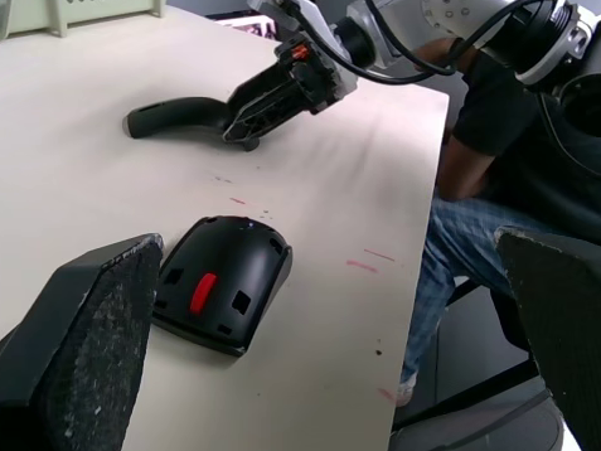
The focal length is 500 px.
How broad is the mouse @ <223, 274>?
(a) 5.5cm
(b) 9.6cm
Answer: a
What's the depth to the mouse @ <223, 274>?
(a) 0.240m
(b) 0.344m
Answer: a
